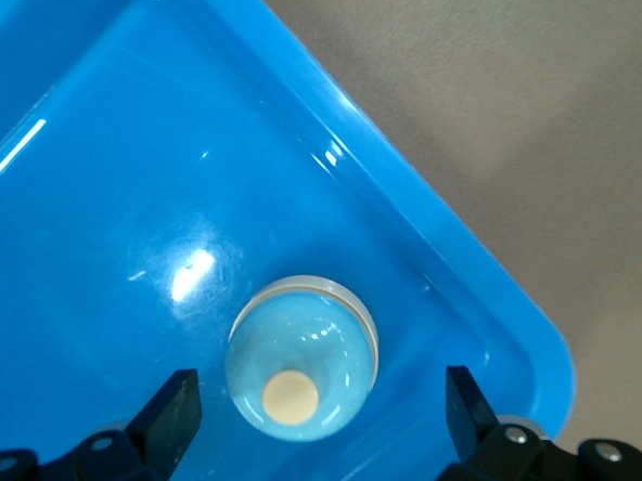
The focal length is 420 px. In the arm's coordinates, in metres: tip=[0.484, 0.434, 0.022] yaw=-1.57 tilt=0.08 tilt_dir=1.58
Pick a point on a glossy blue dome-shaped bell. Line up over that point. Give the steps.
Glossy blue dome-shaped bell: at (302, 359)
Going straight down, the gripper lands at: (321, 375)
Offset right in the image ~ -0.005 m
Offset up in the image ~ 0.011 m
Image right, in the arm's axes = (cos(yaw), sin(yaw)) = (cos(-1.57), sin(-1.57)) = (0.001, -1.000)
Image up, in the arm's axes = (-sin(yaw), cos(yaw)) = (1.000, 0.001)
Move = offset right * image right + offset up * image up = -0.005 * (0.001, -1.000) + 0.011 * (1.000, 0.001) = (0.011, 0.005) m
Goal = tip + move = (0.484, 0.434) + (0.011, 0.005) = (0.495, 0.439) m
Length of the move = sqrt(0.011**2 + 0.005**2) = 0.012 m
Lined up already (within 0.02 m)? 0.012 < 0.02, so yes
